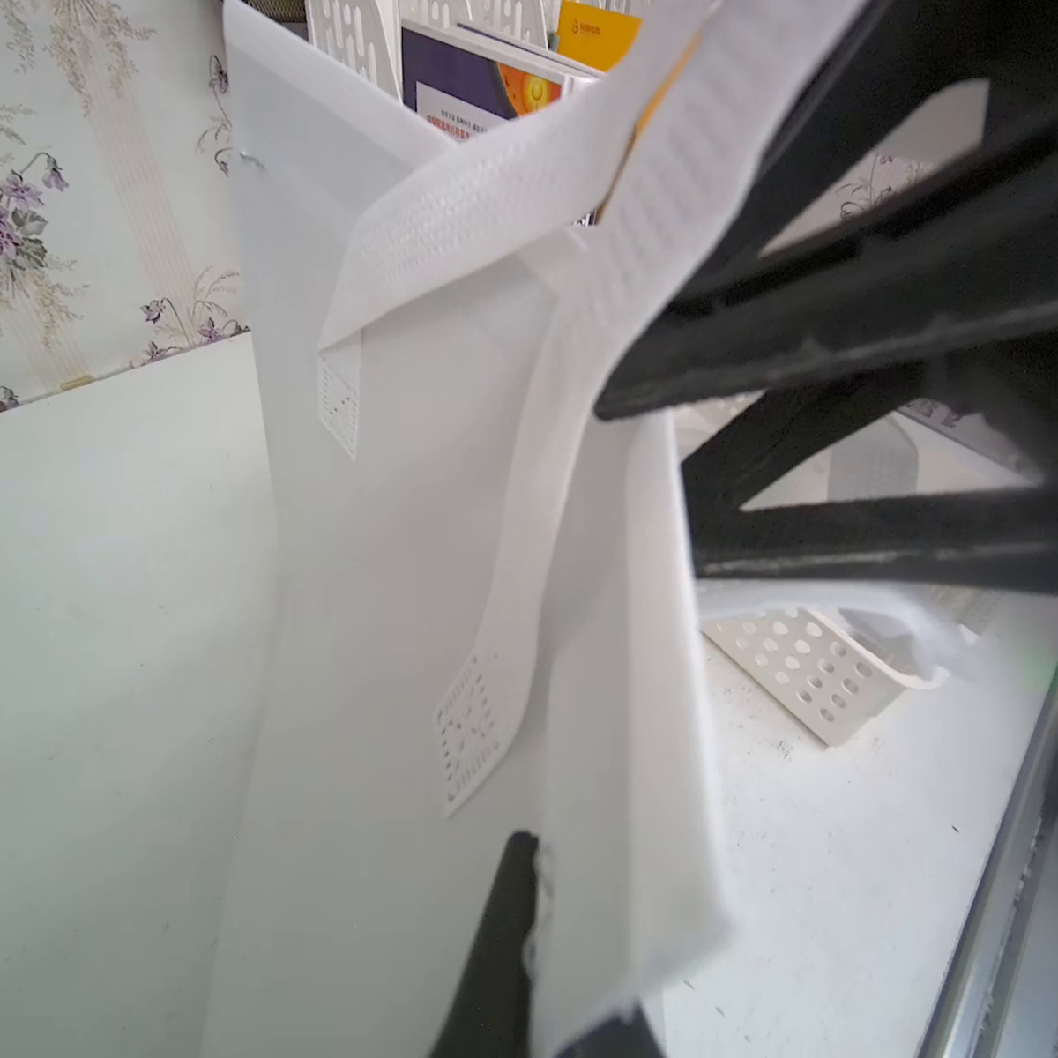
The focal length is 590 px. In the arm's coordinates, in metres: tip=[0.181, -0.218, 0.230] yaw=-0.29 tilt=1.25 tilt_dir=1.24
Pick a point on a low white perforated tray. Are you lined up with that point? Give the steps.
Low white perforated tray: at (809, 679)
Going straight down, the gripper lands at: (478, 1037)
Gap right in the image: about 0.178 m
Gap up in the image: about 0.150 m
Image right, in the arm's axes = (cos(yaw), sin(yaw)) = (cos(-0.29), sin(-0.29)) = (0.958, -0.286)
Image up, in the arm's axes = (-sin(yaw), cos(yaw)) = (0.286, 0.958)
Move = gap right * image right + gap up * image up = 0.178 * (0.958, -0.286) + 0.150 * (0.286, 0.958) = (0.213, 0.093) m
New position = tip + move = (0.181, -0.218) + (0.213, 0.093) = (0.394, -0.125) m
Distance to move = sqrt(0.213^2 + 0.093^2) = 0.232 m
Lined up (within 0.02 m)? 0.232 >= 0.02, so no
